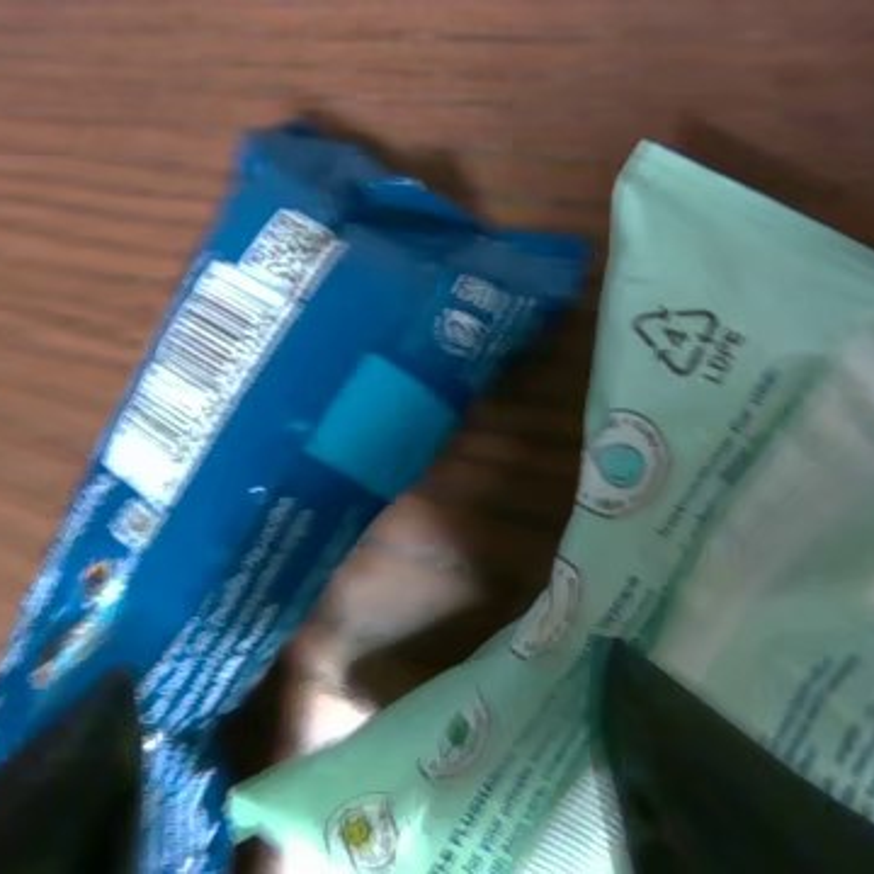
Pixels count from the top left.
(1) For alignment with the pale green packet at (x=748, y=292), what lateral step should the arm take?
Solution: right 4.6 cm
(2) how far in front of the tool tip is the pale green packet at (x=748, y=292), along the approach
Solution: roughly 1.8 cm
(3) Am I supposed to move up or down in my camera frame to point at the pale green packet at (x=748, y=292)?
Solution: up
